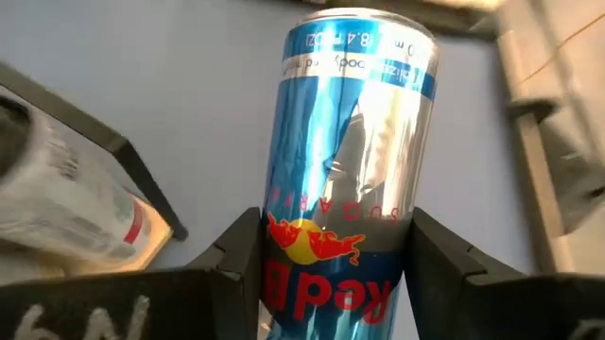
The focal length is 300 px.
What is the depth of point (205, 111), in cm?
38.1
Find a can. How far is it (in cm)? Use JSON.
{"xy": [355, 93], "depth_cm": 8.1}
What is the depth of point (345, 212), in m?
0.082
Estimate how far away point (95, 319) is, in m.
0.035
